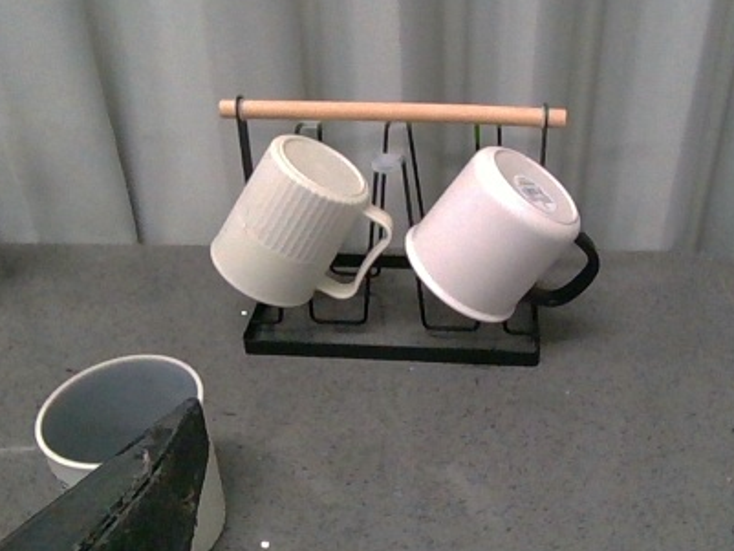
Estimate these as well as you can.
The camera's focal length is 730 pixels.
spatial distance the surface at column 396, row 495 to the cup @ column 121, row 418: 16.7 cm
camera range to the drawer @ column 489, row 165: No drawer visible
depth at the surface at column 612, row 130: 65.8 cm
